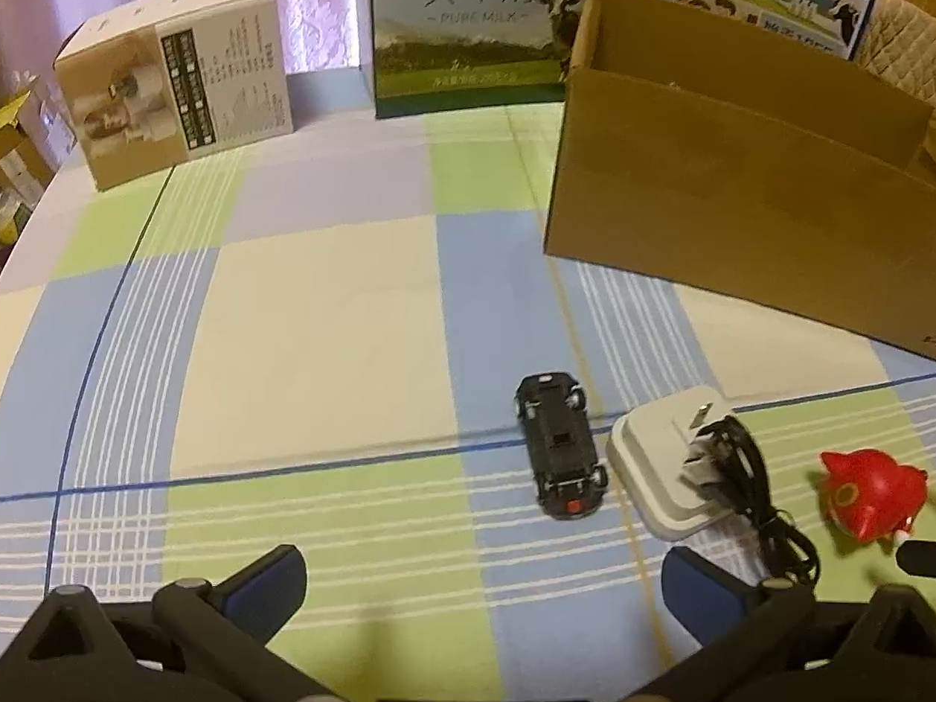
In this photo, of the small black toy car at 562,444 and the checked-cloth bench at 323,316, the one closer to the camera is the small black toy car.
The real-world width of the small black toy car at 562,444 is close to 3.1 centimeters.
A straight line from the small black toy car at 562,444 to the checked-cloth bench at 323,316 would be 15.1 centimeters long.
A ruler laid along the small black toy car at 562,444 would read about 6.8 centimeters.
